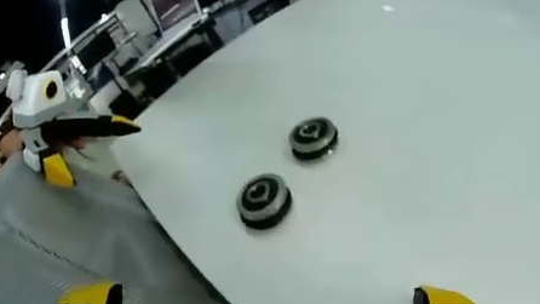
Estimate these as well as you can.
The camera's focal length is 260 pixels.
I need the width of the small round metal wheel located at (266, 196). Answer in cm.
That'd be about 4.0 cm.
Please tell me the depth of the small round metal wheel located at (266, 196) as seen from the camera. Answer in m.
I'd estimate 0.185 m.
